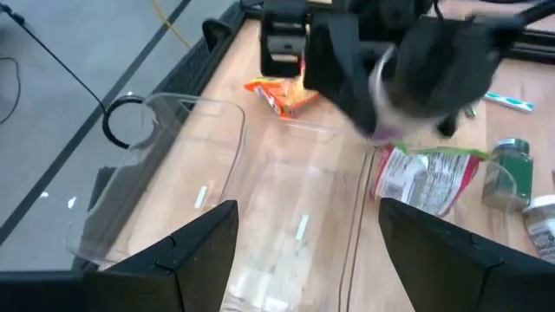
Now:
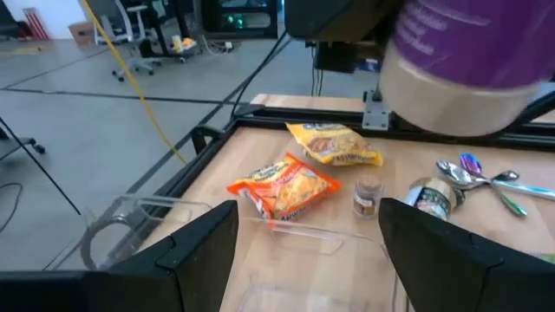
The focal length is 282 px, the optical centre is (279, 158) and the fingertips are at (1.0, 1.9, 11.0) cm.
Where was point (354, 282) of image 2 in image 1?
[339, 160]
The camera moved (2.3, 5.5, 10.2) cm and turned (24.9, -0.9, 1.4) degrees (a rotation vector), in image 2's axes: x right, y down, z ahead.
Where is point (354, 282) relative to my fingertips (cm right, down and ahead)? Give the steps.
Same point in image 1: (339, 160)
Lens distortion: small
With the camera's turn undone = (339, 160) rotated by (-24.9, 0.9, -1.4) degrees = (352, 290)
Disparity in y = 290 - 282 = 8 px, too small to triangulate
Estimated depth: about 33.3 cm
Right of the camera: about 8.9 cm
Down from the camera: about 14.8 cm
Offset = (right, down, depth) - fingertips = (8.9, 14.8, 33.3) - (1.0, 1.9, 11.0) = (7.9, 12.9, 22.3) cm
Between the fingers? no
